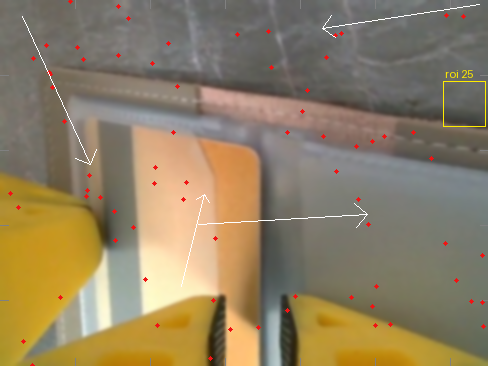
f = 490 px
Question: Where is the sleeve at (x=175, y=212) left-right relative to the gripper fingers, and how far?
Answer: left: 0.7 inches

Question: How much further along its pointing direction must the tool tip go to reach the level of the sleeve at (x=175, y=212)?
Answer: 1.0 inches

